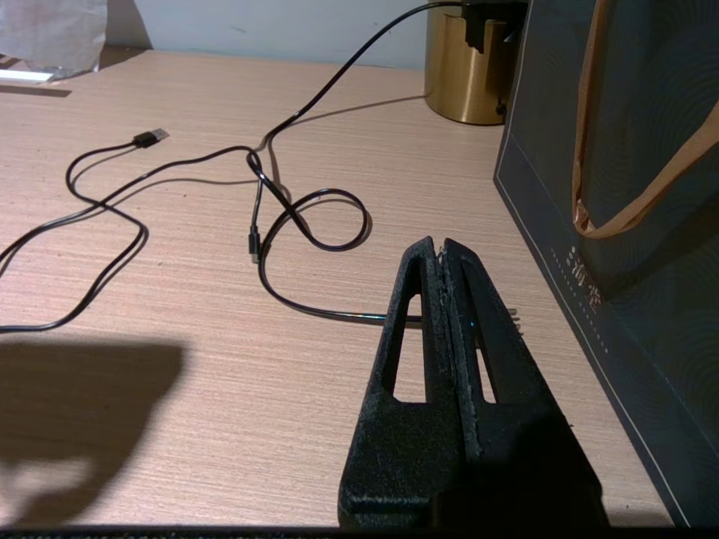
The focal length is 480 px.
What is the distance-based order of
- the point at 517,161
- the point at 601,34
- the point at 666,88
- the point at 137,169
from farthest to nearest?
the point at 137,169
the point at 517,161
the point at 601,34
the point at 666,88

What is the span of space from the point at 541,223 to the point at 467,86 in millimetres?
190

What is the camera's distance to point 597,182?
244 millimetres

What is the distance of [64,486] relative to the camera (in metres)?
0.259

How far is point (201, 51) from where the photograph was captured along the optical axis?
606 mm

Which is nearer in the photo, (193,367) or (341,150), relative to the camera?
(193,367)

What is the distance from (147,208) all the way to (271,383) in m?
0.207

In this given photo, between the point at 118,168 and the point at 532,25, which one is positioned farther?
the point at 118,168

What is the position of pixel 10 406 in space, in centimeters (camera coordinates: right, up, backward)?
(-20.1, -7.9, -29.5)

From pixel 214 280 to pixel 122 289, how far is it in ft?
0.208

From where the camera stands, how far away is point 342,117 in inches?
19.43

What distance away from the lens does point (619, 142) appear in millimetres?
223

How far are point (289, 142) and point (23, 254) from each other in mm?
231

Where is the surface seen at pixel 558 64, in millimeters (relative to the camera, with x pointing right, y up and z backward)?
(116, 119, -272)

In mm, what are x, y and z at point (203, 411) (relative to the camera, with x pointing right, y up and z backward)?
(-88, -81, -283)

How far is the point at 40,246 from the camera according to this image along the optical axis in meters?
0.388

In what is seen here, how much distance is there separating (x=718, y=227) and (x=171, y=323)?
1.009ft

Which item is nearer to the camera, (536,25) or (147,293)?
(536,25)

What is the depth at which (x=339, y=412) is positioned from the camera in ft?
0.903

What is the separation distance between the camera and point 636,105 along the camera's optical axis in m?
0.209

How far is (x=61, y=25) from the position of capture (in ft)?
1.738

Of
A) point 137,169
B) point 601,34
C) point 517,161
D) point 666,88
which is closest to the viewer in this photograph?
point 666,88

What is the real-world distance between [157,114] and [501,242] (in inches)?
14.65
